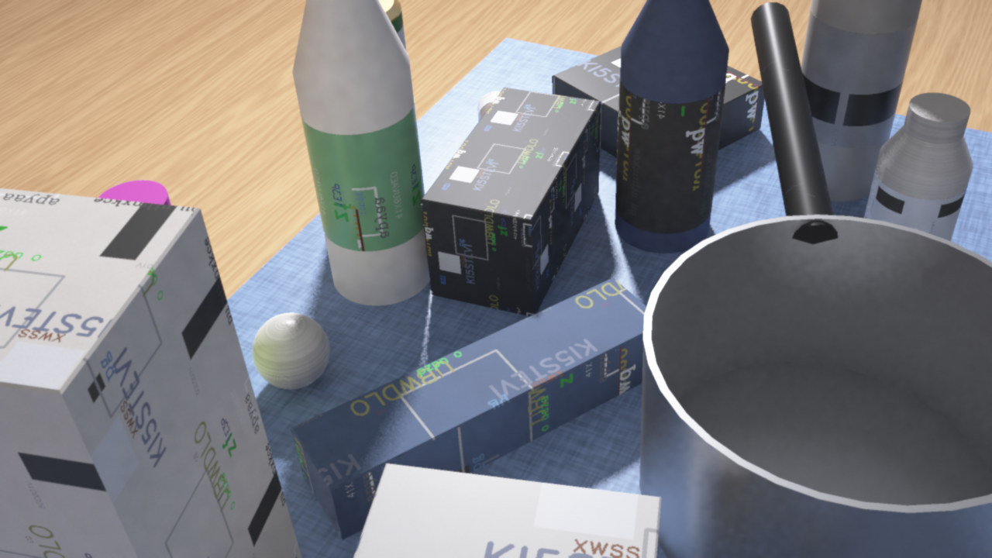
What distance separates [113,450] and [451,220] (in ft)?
0.954

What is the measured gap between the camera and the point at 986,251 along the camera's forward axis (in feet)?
1.944

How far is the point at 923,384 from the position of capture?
49.5 centimetres

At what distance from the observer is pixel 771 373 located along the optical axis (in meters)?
0.519

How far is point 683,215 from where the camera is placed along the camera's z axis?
58.8cm

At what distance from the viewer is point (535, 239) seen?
0.536m

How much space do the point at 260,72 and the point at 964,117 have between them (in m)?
1.981

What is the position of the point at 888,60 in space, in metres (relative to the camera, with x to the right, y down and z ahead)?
(0.224, -0.125, 0.575)

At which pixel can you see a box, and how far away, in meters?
(476, 401), 0.470 meters

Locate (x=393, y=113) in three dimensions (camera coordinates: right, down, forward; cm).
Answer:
(-5.2, -8.4, 51.0)

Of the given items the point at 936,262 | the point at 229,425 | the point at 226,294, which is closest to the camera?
the point at 229,425

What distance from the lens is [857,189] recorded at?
24.89 inches

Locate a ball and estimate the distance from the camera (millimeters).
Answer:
(291, 351), 507 millimeters

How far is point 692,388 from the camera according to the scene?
51.4 centimetres

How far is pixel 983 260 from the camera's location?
0.441 m

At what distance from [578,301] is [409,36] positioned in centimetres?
198.2

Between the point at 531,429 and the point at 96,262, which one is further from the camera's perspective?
the point at 531,429

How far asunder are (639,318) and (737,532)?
0.483 feet

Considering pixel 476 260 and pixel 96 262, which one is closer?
pixel 96 262
